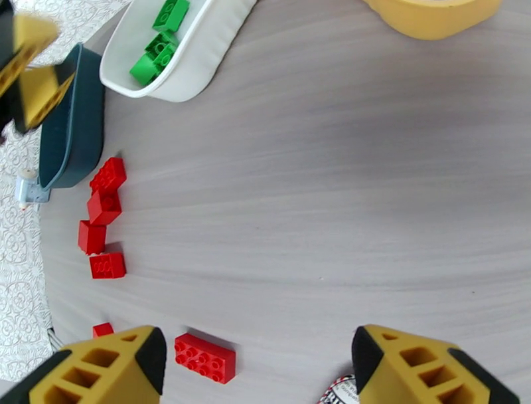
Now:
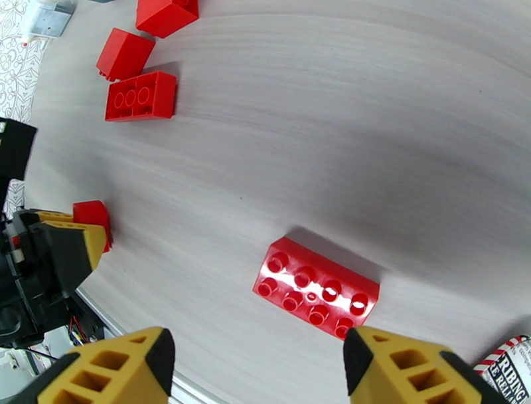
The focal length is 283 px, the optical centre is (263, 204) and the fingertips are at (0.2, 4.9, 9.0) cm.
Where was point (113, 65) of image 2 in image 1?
[87, 247]
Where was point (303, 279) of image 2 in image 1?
[190, 353]
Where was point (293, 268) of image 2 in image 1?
[186, 348]
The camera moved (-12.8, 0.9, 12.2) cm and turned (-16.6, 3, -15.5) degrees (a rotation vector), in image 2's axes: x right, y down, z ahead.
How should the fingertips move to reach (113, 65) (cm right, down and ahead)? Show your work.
In image 1: (87, 247)
Lens distortion: too large to triangulate
Depth by eye ≈ 17.2 cm
Right of the camera ≈ -11.6 cm
Down from the camera ≈ -10.8 cm
From the fingertips = (right, down, depth) − fingertips = (-11.6, -10.8, 17.2) − (0.2, 4.9, 9.0) = (-11.8, -15.7, 8.2) cm
Between the fingers? no
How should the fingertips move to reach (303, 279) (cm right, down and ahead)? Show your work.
In image 1: (190, 353)
Lens distortion: too large to triangulate
Depth by eye ≈ 13.6 cm
Right of the camera = (x − centre x) × depth ÷ focal length = (303 − 263) × 13.6 ÷ 283 = 1.9 cm
Down from the camera = (y − centre y) × depth ÷ focal length = (279 − 204) × 13.6 ÷ 283 = 3.6 cm
From the fingertips = (right, down, depth) − fingertips = (1.9, 3.6, 13.6) − (0.2, 4.9, 9.0) = (1.7, -1.3, 4.6) cm
Between the fingers? no
